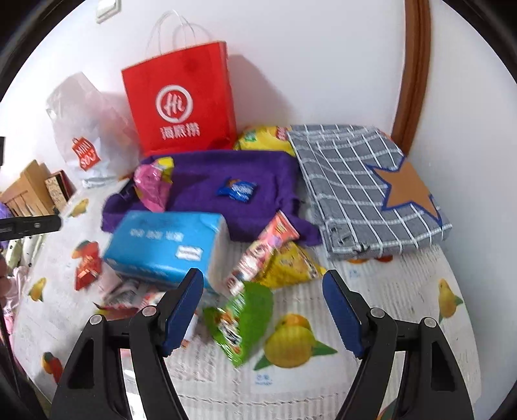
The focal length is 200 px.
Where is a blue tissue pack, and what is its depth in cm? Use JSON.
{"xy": [164, 245], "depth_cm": 20.1}
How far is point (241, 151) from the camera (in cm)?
40.0
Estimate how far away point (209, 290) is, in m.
0.21
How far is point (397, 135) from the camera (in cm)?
44.6
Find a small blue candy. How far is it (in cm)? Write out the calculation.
Location: (237, 190)
Opposite edges: (222, 186), (253, 194)
Apparent span = √((253 − 222)² + (194 − 186)²) = 32 px
Physical span ≈ 5.7 cm
Depth = focal length × physical span ÷ apparent span = 200 × 5.7 ÷ 32 = 35.6 cm
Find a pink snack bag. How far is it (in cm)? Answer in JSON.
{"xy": [151, 184], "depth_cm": 30.5}
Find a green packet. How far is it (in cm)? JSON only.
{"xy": [240, 319], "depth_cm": 15.9}
